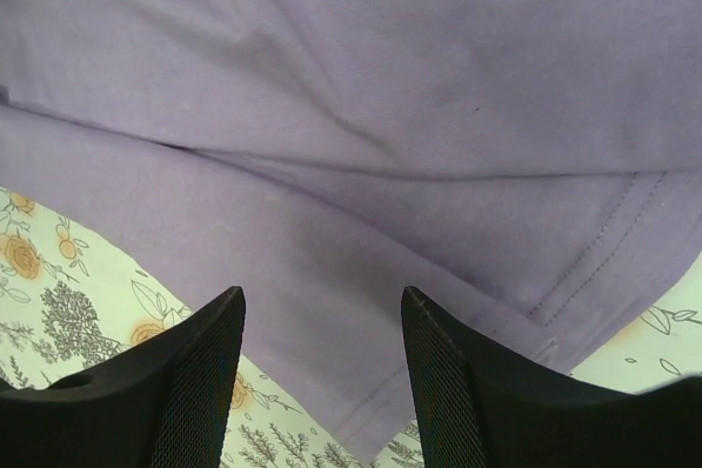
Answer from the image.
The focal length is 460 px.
Q1. find the forward offset of the purple fabric @ (323, 131) from the fingertips along the gripper's pointing direction
[millimeters] Digits only.
A1. 61

Q2. Is the gripper's aim off the purple fabric @ (323, 131) by no more than 43 millimetres? True or false?
A2. true

